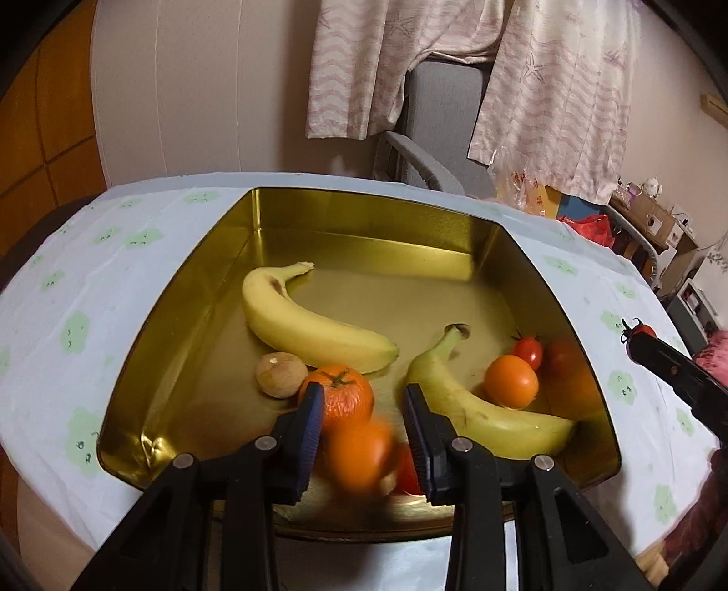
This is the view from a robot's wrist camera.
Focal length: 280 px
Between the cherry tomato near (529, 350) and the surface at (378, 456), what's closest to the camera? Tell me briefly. The surface at (378, 456), by the look of it.
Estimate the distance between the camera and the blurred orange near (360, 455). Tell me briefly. About 10.0 centimeters from the camera.
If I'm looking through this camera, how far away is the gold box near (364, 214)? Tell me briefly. Roughly 27.9 centimeters from the viewpoint.
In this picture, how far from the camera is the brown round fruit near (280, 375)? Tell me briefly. It's 14.2 centimeters away.
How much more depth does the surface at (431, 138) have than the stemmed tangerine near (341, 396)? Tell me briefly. My estimate is 67.2 centimeters.
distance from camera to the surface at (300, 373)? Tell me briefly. Its depth is about 14.7 centimeters.
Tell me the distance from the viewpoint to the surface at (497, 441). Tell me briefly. About 13.2 centimeters.
